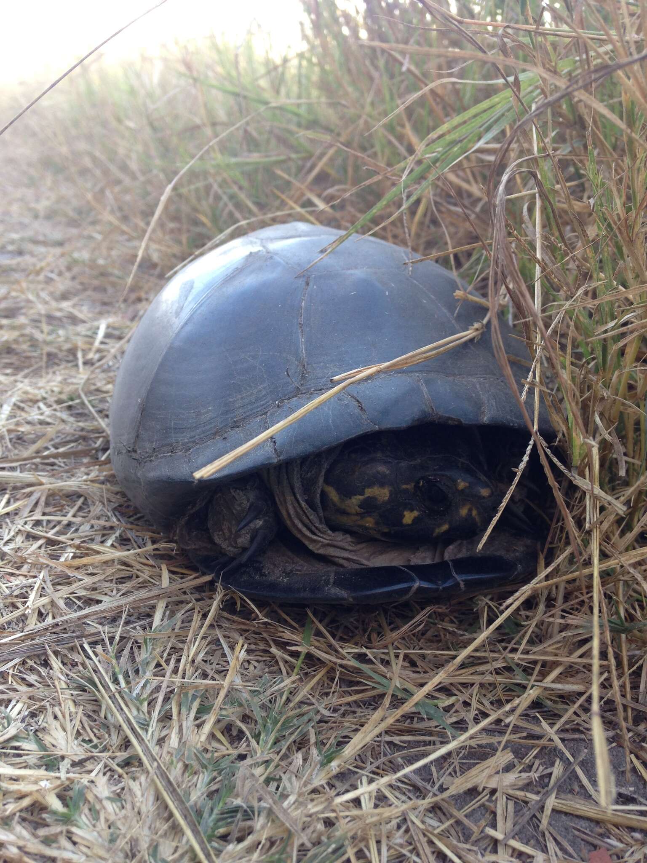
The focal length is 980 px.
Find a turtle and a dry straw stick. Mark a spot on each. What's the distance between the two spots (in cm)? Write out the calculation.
Turtle: pixel (344, 453), depth ~ 41.3 cm
Dry straw stick: pixel (338, 389), depth ~ 34.0 cm
Gap in the image plane ~ 2.4 cm
Depth gap = 41.3 - 34.0 = 7.3 cm
Straight-line distance = sqrt(gap in the image plane**2 + depth gap**2) = sqrt(2.4**2 + 7.3**2) = 7.7 cm
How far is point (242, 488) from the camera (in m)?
0.42
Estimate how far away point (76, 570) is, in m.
0.42
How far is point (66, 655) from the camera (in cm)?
38.1
